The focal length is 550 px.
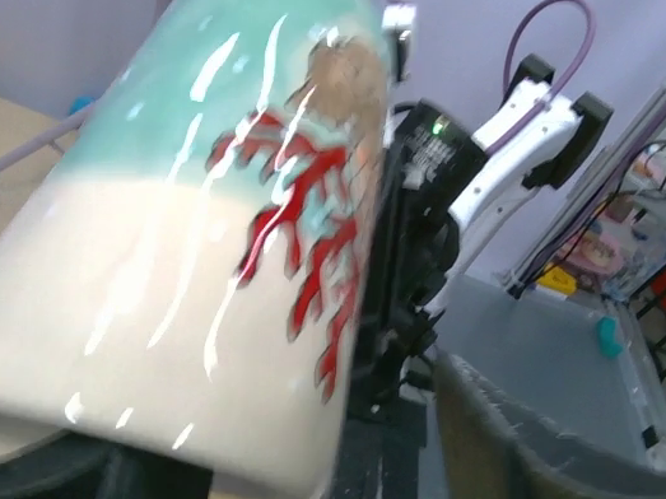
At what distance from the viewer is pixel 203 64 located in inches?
4.47

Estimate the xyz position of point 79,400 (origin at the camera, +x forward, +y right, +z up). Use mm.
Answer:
(81, -37, -22)

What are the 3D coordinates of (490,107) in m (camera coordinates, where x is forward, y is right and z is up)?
(0.812, 0.236, 0.211)

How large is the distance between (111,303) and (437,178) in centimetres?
26.5

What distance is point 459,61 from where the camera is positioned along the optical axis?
0.774 m

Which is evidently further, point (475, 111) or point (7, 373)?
point (475, 111)

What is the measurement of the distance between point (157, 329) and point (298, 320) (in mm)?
24

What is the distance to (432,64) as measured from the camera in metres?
0.779

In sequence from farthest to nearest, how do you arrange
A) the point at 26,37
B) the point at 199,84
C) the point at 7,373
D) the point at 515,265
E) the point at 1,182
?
the point at 515,265 → the point at 26,37 → the point at 1,182 → the point at 199,84 → the point at 7,373

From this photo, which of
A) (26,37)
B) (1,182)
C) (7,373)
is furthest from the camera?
(26,37)

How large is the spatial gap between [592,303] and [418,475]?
608 millimetres

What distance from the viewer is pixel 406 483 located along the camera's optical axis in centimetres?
63.7

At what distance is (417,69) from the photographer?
2.582 ft

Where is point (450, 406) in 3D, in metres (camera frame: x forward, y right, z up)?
(0.110, 0.024, -0.032)

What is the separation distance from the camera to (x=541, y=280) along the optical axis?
1.031 meters

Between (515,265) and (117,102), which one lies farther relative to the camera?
(515,265)

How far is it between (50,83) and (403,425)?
2.440 ft

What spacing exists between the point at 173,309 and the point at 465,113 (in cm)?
79.8

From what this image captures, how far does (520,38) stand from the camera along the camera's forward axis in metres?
0.745

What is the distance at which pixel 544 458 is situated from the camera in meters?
0.073

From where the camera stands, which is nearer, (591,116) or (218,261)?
(218,261)

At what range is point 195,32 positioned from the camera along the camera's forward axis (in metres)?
0.121

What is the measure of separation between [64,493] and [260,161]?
6.3 cm
